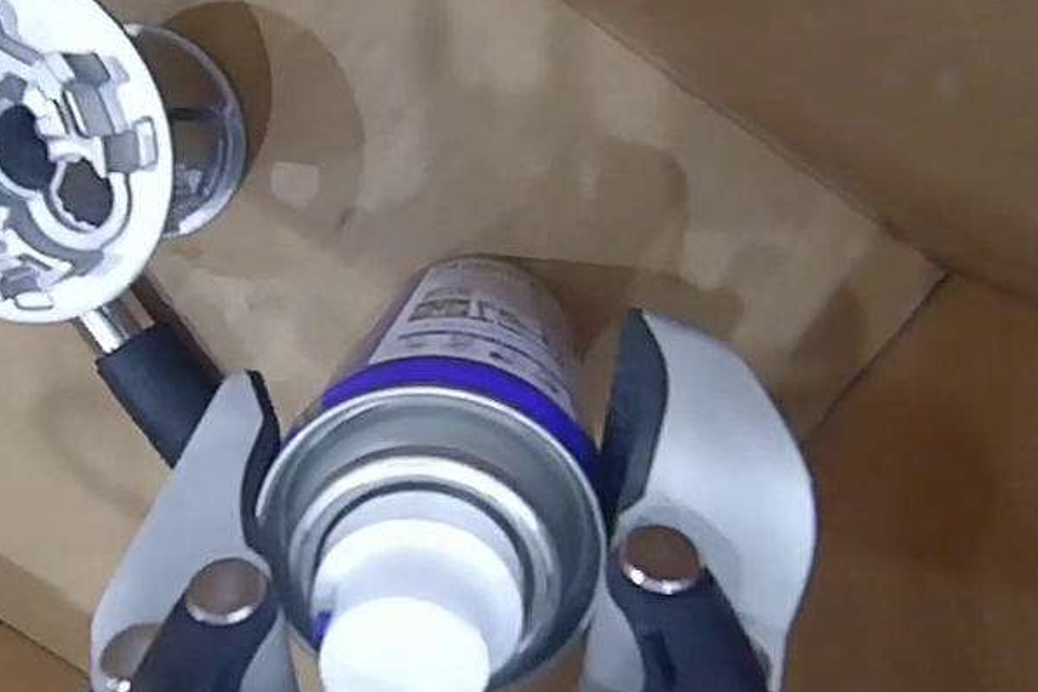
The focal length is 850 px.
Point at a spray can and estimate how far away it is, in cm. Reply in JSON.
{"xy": [433, 534], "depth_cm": 8.5}
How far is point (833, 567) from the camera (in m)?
0.151
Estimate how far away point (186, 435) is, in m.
0.188
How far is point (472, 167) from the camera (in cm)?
17.8
